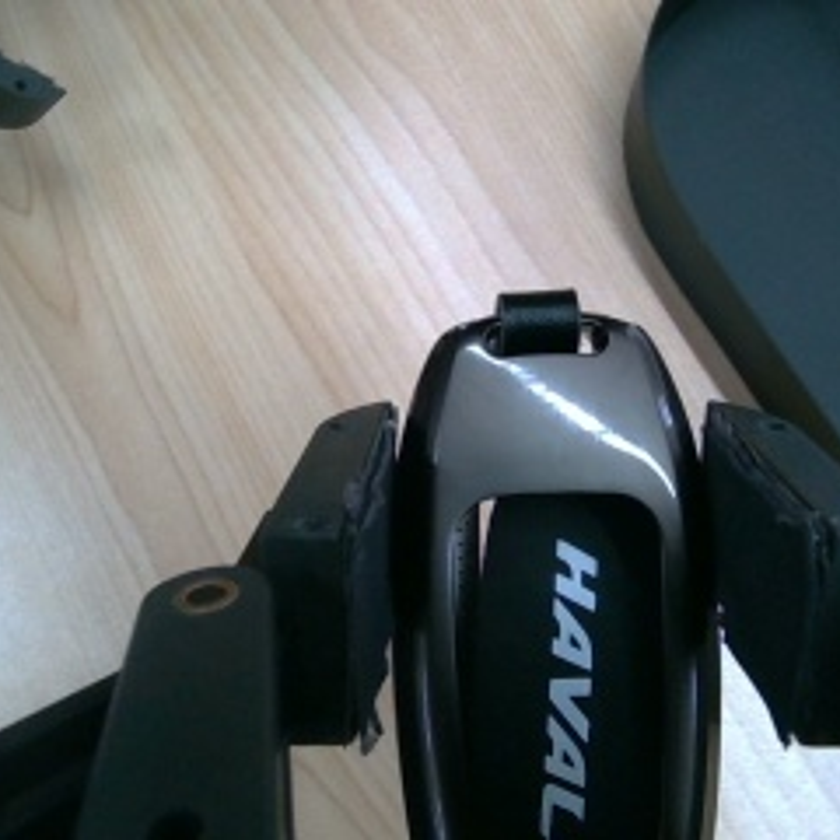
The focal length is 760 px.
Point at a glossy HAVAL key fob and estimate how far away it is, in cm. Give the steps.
Location: (554, 656)
Edge pixels: (397, 565), (705, 565)
Apparent size = 705 - 397 = 308 px
True size: about 3.6 cm
Distance = focal length * true size / apparent size = 760 * 3.6 / 308 = 8.9 cm
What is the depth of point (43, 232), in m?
0.234
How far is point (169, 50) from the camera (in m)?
0.249
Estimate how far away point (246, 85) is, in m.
0.247
